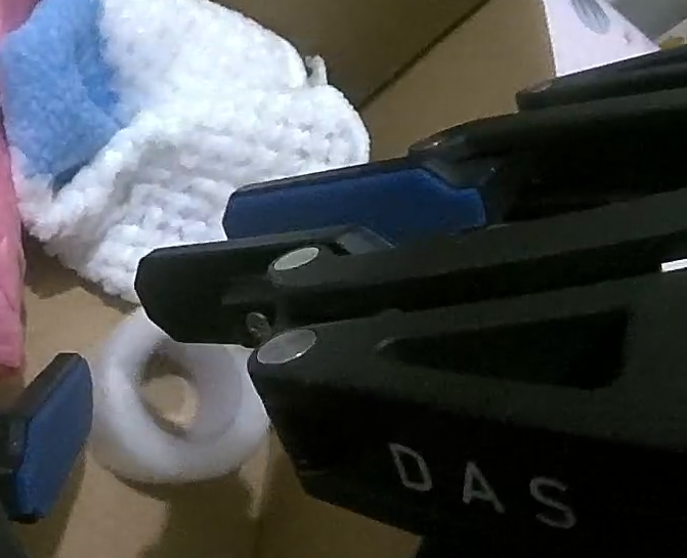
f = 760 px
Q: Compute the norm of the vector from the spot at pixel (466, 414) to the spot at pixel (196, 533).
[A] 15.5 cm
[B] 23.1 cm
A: [A] 15.5 cm
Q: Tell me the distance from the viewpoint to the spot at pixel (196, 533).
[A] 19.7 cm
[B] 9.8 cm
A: [A] 19.7 cm
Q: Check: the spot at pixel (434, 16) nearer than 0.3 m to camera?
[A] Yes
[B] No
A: [A] Yes
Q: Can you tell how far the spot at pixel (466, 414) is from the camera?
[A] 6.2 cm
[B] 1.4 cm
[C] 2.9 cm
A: [A] 6.2 cm
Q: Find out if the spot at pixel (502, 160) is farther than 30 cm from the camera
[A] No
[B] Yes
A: [A] No
